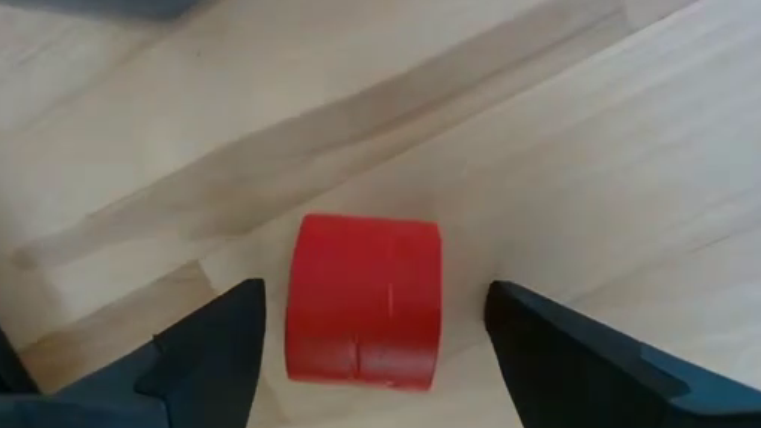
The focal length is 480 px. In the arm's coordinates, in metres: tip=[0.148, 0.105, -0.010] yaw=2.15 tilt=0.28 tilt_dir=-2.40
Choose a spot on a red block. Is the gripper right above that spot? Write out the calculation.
Red block: at (366, 300)
Where the gripper would land: (372, 306)
Error right in the picture ≈ -0.002 m
Error up in the picture ≈ 0.005 m
Picture right, in the arm's axes = (cos(yaw), sin(yaw)) = (cos(2.15), sin(2.15)) = (-0.547, 0.837)
Picture up, in the arm's axes = (-sin(yaw), cos(yaw)) = (-0.837, -0.547)
Move = error right · picture right + error up · picture up = -0.002 · (-0.547, 0.837) + 0.005 · (-0.837, -0.547) = (-0.003, -0.004) m
Target = tip + move = (0.148, 0.105) + (-0.003, -0.004) = (0.145, 0.101) m
Length of the move = √((-0.003)² + (-0.004)²) = 0.005 m
Lined up (within 0.02 m)? 0.005 < 0.02, so yes
